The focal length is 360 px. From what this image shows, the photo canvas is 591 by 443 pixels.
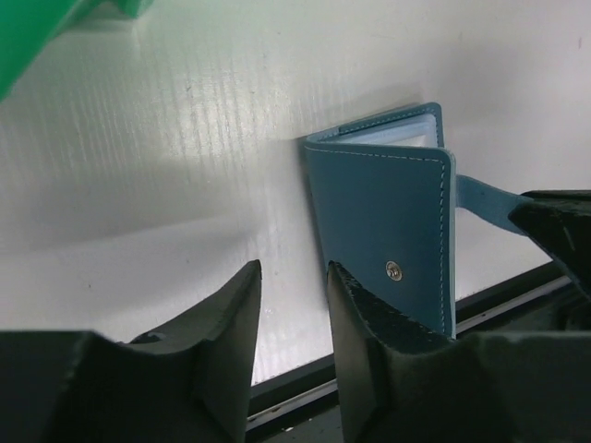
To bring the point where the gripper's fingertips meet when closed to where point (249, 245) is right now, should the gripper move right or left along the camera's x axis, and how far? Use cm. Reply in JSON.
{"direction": "left", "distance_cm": 2.1}

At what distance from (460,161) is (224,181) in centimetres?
14.7

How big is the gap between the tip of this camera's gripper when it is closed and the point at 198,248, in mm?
50

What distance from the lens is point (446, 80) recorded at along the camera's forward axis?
0.656 feet

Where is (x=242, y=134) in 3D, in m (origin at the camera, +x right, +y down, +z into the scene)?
(-0.024, -0.044, 0.165)

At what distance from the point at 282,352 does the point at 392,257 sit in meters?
0.096

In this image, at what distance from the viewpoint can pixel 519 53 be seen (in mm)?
222

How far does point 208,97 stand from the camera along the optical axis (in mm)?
154

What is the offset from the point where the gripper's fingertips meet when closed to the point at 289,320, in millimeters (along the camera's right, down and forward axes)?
(-1, 33, 55)

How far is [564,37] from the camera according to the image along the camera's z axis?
238mm

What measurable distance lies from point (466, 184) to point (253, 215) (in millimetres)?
115

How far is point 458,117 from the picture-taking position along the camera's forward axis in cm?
21.2

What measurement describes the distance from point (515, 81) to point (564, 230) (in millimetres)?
119

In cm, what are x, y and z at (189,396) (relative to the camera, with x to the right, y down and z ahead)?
(-1.6, 2.5, 5.6)

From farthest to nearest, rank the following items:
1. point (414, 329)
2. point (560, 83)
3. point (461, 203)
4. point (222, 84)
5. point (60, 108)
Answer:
point (560, 83)
point (461, 203)
point (222, 84)
point (60, 108)
point (414, 329)

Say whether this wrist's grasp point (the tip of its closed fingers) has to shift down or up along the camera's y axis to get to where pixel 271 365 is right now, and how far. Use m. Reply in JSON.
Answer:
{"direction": "down", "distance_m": 0.059}

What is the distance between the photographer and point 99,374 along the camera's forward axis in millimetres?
36

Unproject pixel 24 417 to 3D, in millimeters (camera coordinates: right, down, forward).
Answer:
(-22, 15, 30)

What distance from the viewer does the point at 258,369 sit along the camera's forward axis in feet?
0.672

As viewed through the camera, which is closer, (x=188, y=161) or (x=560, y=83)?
(x=188, y=161)

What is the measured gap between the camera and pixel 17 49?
8.2cm

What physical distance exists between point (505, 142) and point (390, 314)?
201 millimetres

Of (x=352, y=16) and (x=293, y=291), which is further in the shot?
(x=293, y=291)

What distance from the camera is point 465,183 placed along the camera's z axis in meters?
0.194

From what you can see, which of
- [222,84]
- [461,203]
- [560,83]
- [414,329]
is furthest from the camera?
[560,83]

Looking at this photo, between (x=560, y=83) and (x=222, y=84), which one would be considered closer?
(x=222, y=84)

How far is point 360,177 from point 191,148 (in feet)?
0.241
